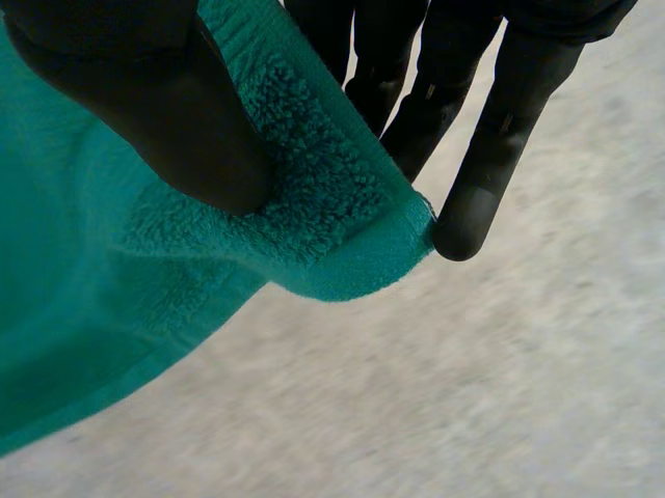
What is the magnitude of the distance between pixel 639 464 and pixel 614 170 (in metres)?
0.48

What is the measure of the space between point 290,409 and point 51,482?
12.00 inches

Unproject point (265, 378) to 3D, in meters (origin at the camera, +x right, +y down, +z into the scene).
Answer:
(-0.086, 0.181, 0.557)

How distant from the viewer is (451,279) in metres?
0.61

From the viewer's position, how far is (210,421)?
542mm

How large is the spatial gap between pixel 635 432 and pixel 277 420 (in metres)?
0.59

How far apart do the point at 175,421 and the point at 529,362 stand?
0.52 metres

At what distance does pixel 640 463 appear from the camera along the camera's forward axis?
0.67 meters

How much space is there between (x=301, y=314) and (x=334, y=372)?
0.10 m

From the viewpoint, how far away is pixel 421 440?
59.8cm

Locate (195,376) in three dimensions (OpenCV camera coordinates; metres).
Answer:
(-0.176, 0.173, 0.541)

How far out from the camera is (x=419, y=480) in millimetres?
599

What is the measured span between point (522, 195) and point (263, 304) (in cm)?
41.9

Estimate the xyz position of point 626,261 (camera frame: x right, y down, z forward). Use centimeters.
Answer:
(47.8, 2.6, 65.2)

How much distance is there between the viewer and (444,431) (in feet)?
1.99

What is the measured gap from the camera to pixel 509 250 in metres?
0.62

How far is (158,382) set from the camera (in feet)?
1.74

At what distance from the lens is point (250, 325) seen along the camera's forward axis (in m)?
0.56
